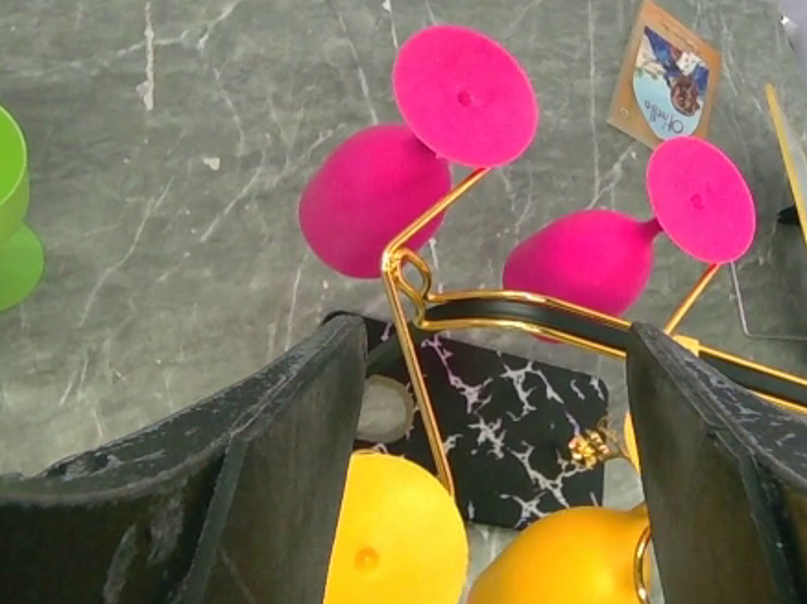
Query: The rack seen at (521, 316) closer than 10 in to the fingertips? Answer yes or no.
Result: yes
